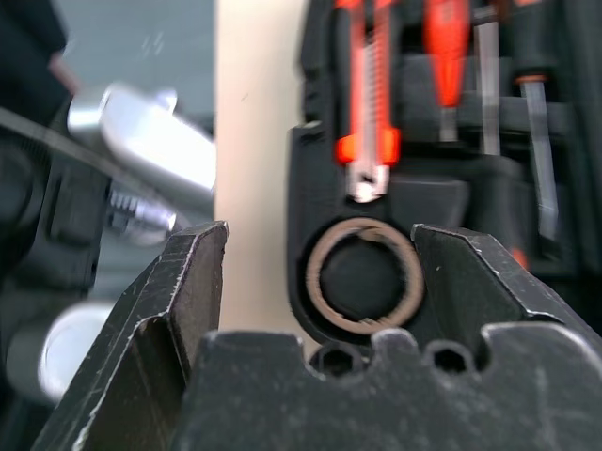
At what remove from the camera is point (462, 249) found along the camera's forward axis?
0.080 m

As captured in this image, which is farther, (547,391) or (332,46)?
(332,46)

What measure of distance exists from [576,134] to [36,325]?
395mm

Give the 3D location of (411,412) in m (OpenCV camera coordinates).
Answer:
(0.014, 0.023, 0.044)

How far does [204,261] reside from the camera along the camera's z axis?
0.080m

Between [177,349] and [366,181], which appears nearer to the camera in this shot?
[177,349]

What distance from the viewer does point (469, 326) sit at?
0.077m

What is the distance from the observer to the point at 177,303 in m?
0.063

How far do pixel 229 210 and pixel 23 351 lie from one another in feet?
0.761

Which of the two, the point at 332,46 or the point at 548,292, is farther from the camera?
the point at 332,46

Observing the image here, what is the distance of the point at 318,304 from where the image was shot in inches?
6.35

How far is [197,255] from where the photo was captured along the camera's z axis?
7.5 centimetres

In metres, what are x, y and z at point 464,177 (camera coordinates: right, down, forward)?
(0.080, -0.021, 0.179)

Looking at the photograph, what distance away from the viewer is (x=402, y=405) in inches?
1.77

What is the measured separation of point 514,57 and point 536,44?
0.011 meters

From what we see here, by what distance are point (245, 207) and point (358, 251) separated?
0.070 meters

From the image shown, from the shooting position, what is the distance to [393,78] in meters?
0.198

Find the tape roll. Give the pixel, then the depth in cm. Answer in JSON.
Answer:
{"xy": [366, 277], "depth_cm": 16.8}
